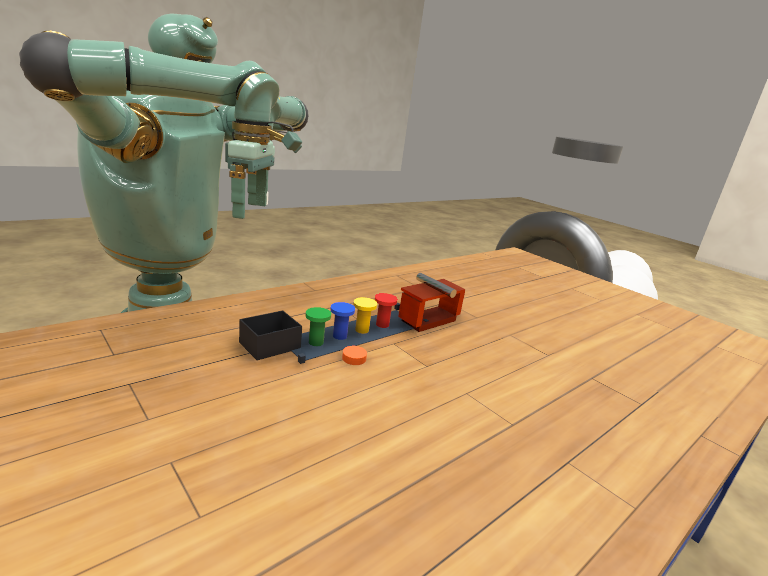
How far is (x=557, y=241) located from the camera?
247.9 centimetres

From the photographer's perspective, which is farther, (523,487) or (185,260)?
(185,260)

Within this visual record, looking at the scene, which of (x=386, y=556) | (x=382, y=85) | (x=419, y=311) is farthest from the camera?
(x=382, y=85)

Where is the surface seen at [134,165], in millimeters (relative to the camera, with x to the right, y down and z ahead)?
(-590, -290, 1089)

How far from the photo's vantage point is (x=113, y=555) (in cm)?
56.6

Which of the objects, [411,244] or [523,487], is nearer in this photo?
[523,487]

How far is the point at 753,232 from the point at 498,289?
5.413 metres

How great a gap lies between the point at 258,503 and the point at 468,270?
127.0 cm

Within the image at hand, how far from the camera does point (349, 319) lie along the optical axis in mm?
1247

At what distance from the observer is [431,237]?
202.76 inches

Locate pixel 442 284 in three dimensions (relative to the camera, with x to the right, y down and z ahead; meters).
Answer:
(0.157, -0.009, 1.236)

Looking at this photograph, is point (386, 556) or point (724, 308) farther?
point (724, 308)

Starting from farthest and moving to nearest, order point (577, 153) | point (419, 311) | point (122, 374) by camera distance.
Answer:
1. point (577, 153)
2. point (419, 311)
3. point (122, 374)

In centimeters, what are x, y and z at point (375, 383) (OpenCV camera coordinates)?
(-1.8, 20.4, 98.2)

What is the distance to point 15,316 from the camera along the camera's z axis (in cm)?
250.3

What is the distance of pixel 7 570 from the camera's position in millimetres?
533

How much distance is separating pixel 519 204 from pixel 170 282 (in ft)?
23.989

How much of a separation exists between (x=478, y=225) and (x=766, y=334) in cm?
317.9

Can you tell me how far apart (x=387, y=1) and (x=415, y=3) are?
684 millimetres

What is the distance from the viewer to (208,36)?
43.49 inches

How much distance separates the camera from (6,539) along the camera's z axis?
0.567 metres

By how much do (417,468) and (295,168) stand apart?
26.289ft

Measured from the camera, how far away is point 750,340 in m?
1.482
